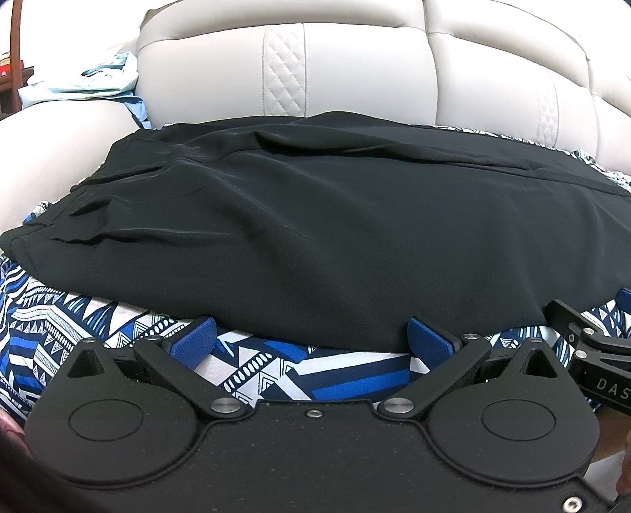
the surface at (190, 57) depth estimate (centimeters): 48.0
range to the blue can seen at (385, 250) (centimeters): No blue can in view.
